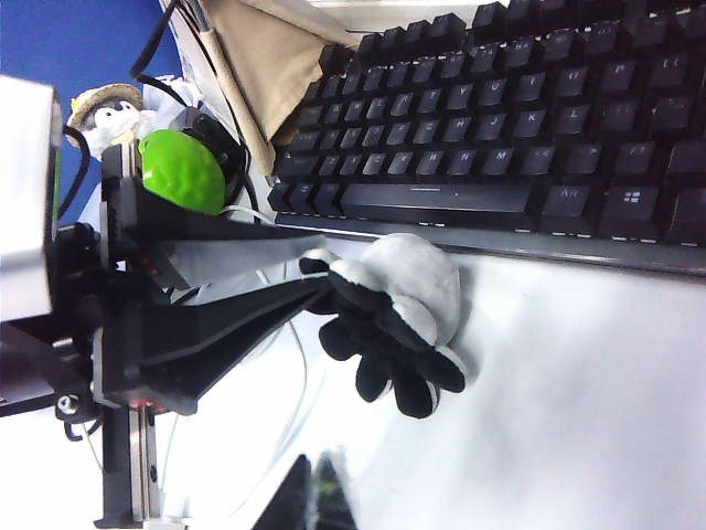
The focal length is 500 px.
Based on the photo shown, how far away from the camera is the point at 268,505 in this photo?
0.270 meters

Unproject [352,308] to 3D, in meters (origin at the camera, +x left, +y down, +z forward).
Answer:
(0.003, 0.020, 0.217)

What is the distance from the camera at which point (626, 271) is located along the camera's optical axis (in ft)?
0.704

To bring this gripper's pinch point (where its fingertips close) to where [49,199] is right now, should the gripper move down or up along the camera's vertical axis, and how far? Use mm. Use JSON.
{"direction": "up", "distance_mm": 54}

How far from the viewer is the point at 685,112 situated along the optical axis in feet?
0.610

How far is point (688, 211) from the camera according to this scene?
17.3 centimetres

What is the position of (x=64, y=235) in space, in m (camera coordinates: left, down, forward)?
(0.118, -0.011, 0.202)

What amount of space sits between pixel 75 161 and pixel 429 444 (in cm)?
42.7

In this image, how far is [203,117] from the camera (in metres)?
0.416

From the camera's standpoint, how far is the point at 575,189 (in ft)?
0.664

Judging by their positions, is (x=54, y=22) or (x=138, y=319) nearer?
(x=138, y=319)

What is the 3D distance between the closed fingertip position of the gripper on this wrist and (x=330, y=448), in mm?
177

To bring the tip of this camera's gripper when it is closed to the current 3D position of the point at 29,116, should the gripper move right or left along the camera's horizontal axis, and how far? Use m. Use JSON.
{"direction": "left", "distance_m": 0.077}

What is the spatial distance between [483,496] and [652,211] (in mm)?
131

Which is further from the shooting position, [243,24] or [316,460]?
[243,24]

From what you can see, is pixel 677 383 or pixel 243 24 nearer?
pixel 677 383

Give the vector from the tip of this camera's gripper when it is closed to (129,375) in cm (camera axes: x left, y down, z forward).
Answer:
(7.0, 0.1, 7.7)

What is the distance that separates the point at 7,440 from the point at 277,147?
0.376 m

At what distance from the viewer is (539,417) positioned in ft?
0.690

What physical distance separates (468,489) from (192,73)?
1.316 ft

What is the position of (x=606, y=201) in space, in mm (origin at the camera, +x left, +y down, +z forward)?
(-94, -24, 193)

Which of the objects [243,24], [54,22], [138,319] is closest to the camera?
[138,319]

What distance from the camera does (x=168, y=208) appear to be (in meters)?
0.212

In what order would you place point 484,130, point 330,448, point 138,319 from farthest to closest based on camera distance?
point 330,448 → point 484,130 → point 138,319

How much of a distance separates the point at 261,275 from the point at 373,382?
144 millimetres

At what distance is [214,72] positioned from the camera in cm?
33.7

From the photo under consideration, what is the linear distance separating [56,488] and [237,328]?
30.5 centimetres
